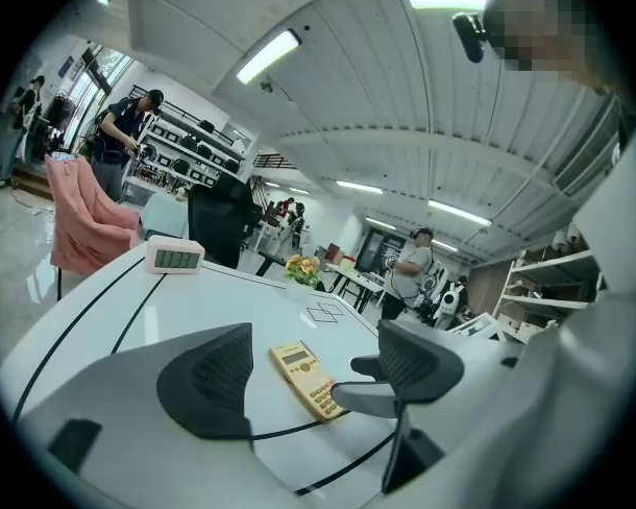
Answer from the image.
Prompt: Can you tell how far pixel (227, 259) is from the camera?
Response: 103 cm

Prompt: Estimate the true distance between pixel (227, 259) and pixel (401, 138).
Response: 266 cm

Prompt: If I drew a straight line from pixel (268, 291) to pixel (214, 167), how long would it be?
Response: 319 cm

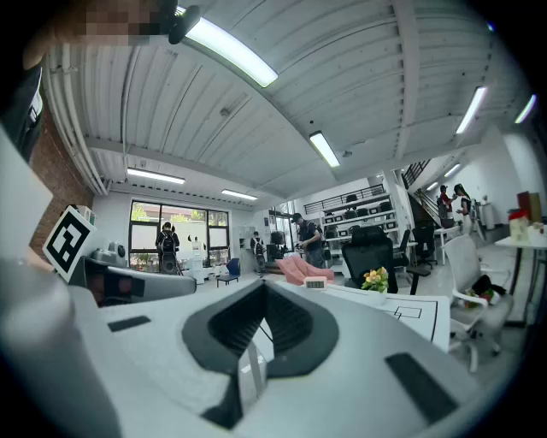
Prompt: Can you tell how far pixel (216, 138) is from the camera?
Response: 192 cm

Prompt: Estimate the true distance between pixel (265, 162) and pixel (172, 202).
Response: 315 cm

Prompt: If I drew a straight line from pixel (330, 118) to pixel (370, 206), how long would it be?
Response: 243 cm

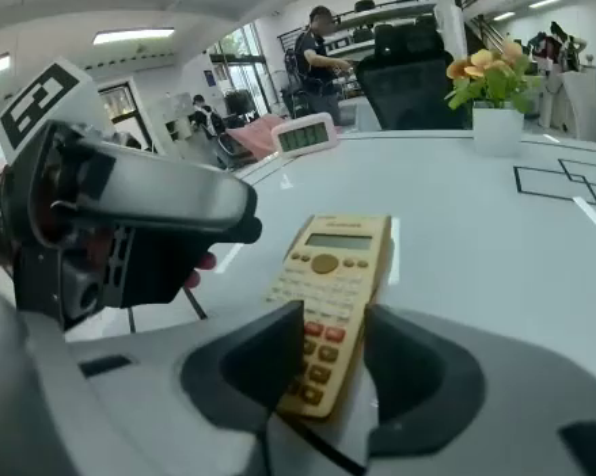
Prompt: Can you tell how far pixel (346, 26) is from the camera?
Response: 203 cm

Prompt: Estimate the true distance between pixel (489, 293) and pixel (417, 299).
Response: 5 cm

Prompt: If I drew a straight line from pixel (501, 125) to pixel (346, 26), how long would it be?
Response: 356 cm

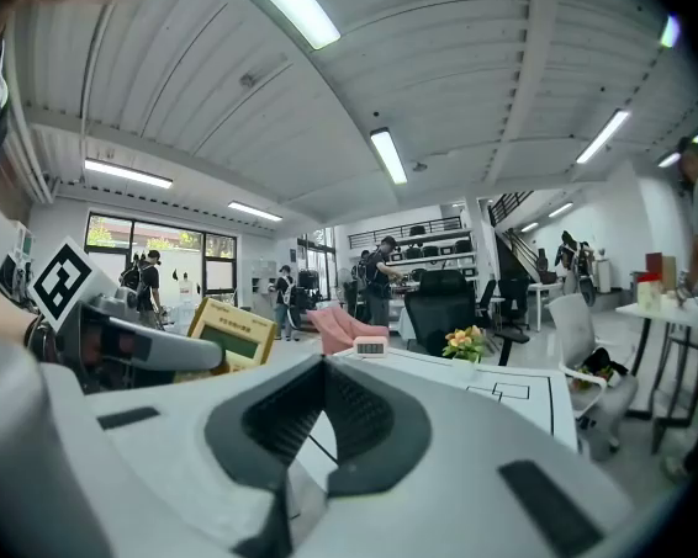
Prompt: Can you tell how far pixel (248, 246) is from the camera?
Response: 441 cm

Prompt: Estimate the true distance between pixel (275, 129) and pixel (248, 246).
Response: 344 cm

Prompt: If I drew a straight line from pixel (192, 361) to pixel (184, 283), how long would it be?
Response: 454 cm

